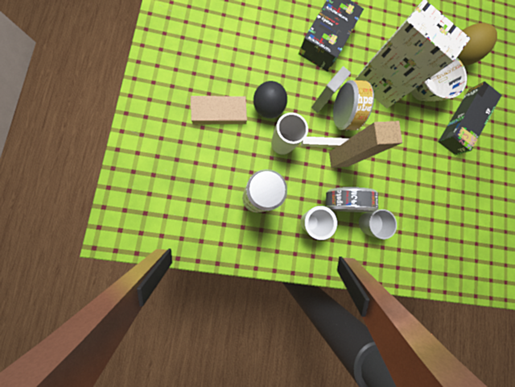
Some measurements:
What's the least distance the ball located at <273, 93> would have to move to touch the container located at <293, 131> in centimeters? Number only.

1.9

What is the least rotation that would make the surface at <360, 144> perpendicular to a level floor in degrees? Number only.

0

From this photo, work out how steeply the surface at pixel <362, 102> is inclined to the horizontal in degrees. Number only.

21

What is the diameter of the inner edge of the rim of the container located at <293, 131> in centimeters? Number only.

4.6

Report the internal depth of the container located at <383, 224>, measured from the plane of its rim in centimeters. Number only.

3.2

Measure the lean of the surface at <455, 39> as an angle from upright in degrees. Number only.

90

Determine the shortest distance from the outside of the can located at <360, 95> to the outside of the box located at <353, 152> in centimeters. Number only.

3.1

